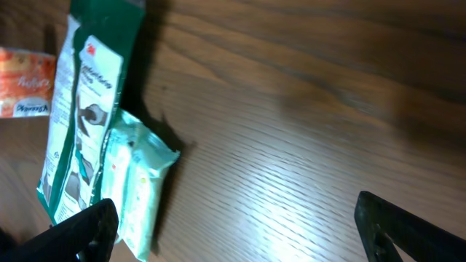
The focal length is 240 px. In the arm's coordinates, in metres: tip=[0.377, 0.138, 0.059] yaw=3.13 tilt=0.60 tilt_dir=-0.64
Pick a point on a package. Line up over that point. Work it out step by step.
Package: pixel (26, 66)
Where the gripper would land: (282, 175)
Offset right in the picture ~ -0.276 m
Offset up in the picture ~ 0.088 m
Picture right, in the arm's axes = (cos(yaw), sin(yaw)) = (cos(3.13), sin(3.13)) = (-1.000, 0.012)
Picture up, in the arm's axes = (-sin(yaw), cos(yaw)) = (-0.012, -1.000)
Move = offset right * picture right + offset up * picture up = -0.276 * (-1.000, 0.012) + 0.088 * (-0.012, -1.000) = (0.275, -0.091) m
New position = tip + move = (0.377, 0.138) + (0.275, -0.091) = (0.652, 0.047) m
Length of the move = sqrt(0.275**2 + (-0.091)**2) = 0.290 m
Lined up before moving (within 0.02 m)? 0.290 >= 0.02, so no
